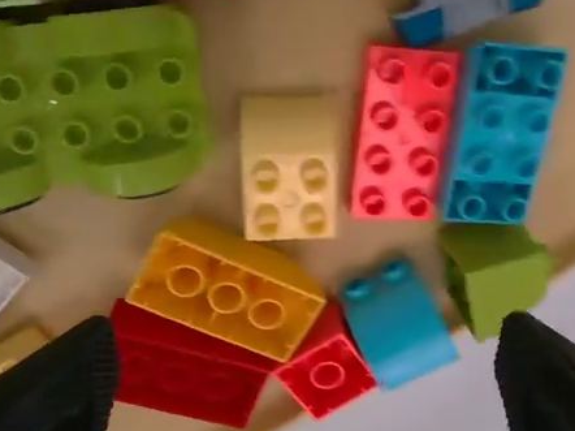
Query: What advance is still needed to bring the fingertips level with the orange brick at (227, 289)? Round it.
Result: 3 inches
Query: How far to go forward till I'm level with the tan brick at (289, 168)? Round it.
Result: 3 inches
Query: Should the jaws be shifted right to match up with the orange brick at (227, 289)? Write 1 for yes and 0 for no.
Result: 0
